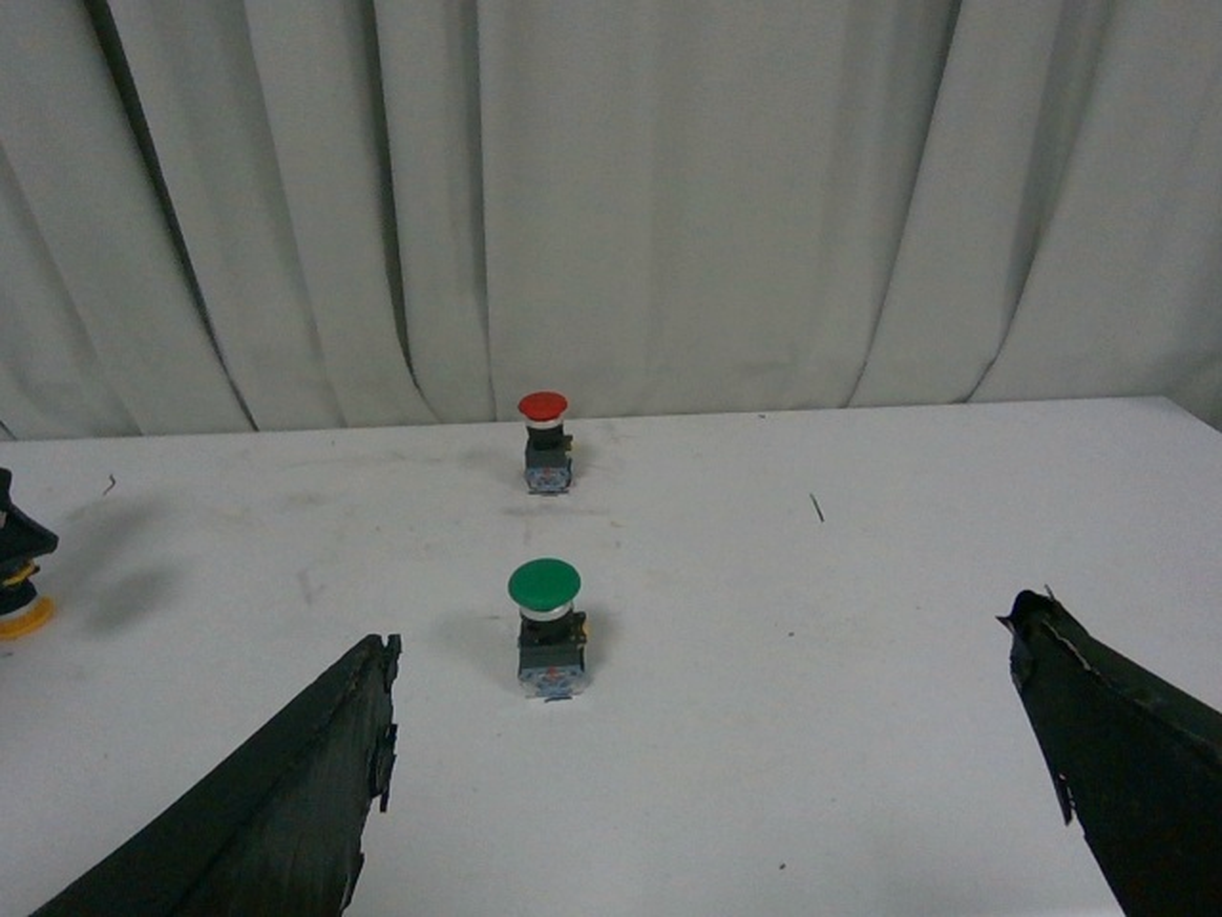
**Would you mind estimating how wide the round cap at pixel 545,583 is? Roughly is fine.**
Approx. 4 cm.

